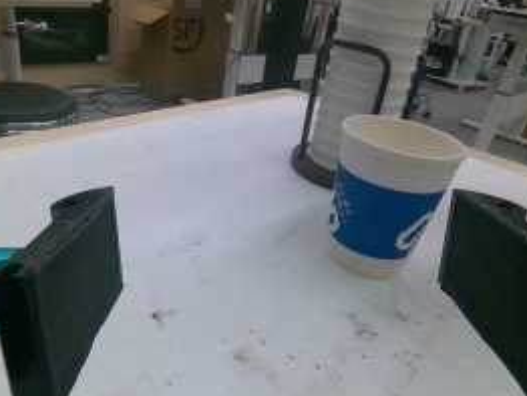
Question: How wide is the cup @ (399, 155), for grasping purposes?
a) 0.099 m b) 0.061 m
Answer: b)

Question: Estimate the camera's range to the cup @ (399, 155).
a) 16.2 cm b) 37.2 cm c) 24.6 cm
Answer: c)

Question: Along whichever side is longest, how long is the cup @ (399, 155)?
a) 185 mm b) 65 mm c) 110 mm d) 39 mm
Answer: c)

